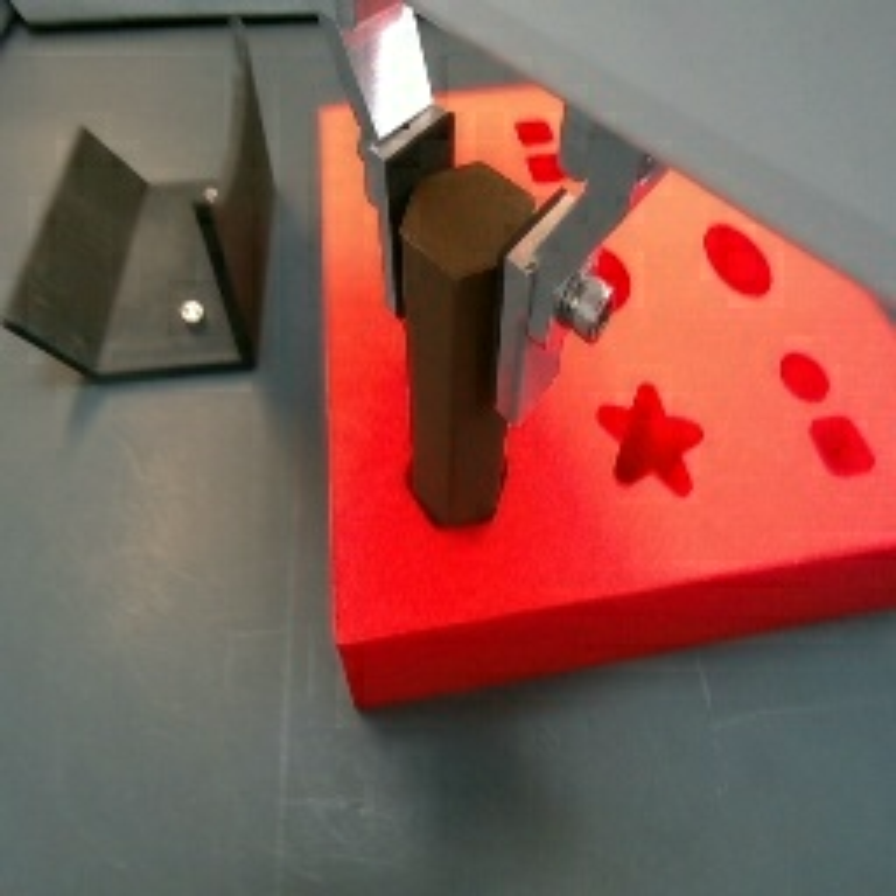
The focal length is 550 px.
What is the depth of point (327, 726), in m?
0.196
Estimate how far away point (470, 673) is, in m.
0.191
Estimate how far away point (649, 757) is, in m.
0.192
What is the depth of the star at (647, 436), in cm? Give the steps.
Real size ~ 3.0 cm
Edges: (608, 428), (693, 447)
Apparent size = sqrt((693 - 608)**2 + (447 - 428)**2) = 87 px
Distance = focal length * real size / apparent size = 550 * 3.0 / 87 = 19.0 cm
